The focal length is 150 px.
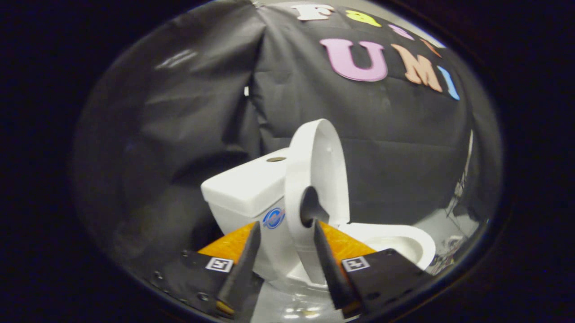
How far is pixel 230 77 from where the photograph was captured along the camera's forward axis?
1.339ft

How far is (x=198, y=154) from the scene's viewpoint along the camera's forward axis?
0.311 metres

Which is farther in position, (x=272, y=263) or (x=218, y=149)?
(x=218, y=149)

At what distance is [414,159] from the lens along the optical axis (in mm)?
587

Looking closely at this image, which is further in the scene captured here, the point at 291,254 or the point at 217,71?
the point at 217,71

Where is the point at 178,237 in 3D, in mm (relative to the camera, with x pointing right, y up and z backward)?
(-251, -182, -218)

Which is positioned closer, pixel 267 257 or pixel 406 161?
pixel 267 257

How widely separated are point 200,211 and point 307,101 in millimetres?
629

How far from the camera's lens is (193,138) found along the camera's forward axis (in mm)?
303

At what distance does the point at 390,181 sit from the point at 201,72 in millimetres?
984

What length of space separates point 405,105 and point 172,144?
939 millimetres

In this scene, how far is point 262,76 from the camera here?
22.12 inches

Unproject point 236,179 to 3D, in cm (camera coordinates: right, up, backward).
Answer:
(-8.9, -2.2, -22.8)

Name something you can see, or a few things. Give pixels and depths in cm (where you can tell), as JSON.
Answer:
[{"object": "raised seat ring", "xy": [294, 197]}, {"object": "cloth wall", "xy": [179, 121], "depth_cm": 27.4}, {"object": "tank", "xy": [245, 186], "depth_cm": 19.8}, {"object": "toilet lid", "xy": [325, 161]}]

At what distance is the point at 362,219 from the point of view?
0.746 meters

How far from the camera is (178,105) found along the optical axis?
267 millimetres

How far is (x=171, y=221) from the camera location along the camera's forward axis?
22.1cm

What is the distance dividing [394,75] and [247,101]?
75.3 cm
